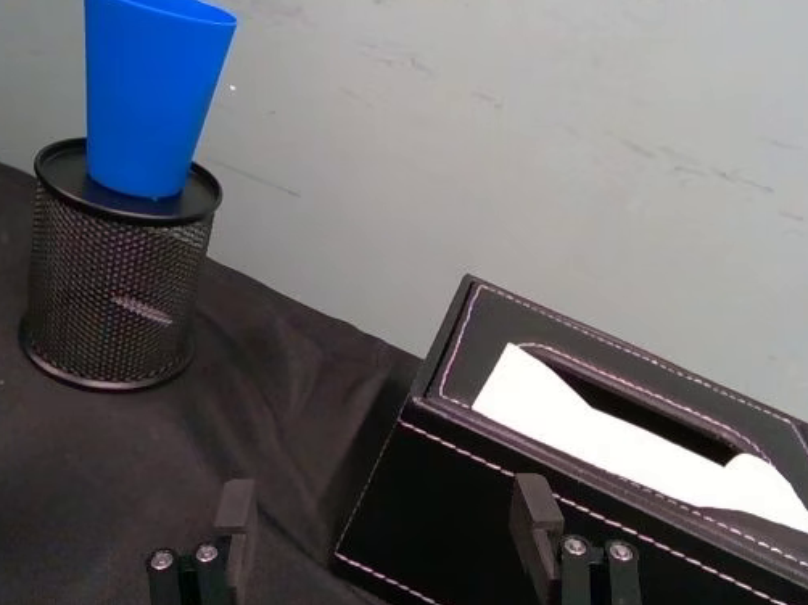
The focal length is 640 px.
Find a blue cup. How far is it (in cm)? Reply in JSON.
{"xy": [158, 41], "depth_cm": 24.2}
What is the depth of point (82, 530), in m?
0.243
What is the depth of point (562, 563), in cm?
13.2
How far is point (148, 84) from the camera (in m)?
0.251
